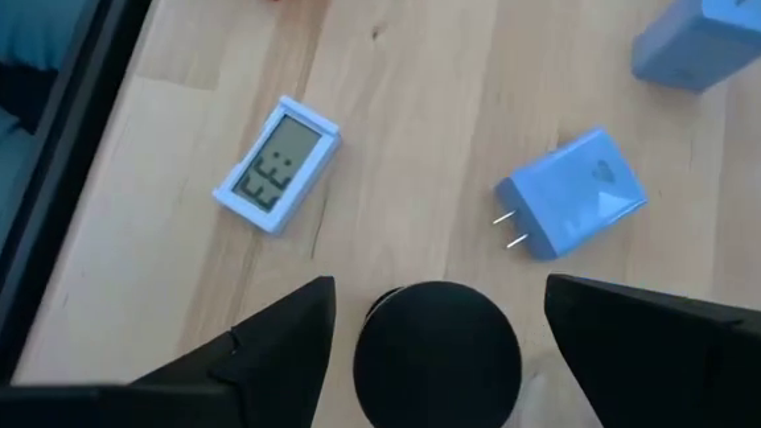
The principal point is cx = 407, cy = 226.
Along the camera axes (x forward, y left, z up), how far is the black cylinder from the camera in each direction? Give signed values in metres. (0.109, -0.008, -0.038)
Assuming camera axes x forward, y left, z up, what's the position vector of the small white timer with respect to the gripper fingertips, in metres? (0.102, 0.073, 0.047)
